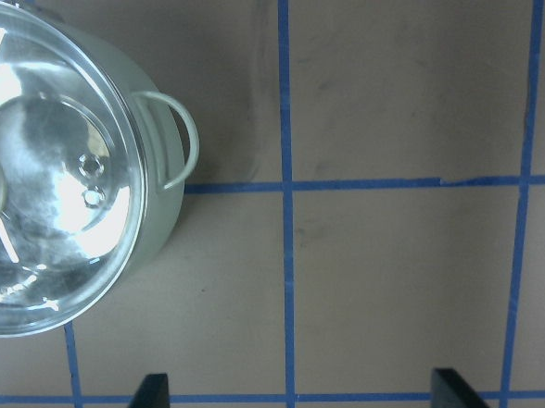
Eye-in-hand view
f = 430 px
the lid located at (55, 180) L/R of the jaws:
Left
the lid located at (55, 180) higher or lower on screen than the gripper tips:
Higher
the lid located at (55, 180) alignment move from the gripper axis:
Left by 0.185m and up by 0.074m
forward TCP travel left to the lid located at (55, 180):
0.200m
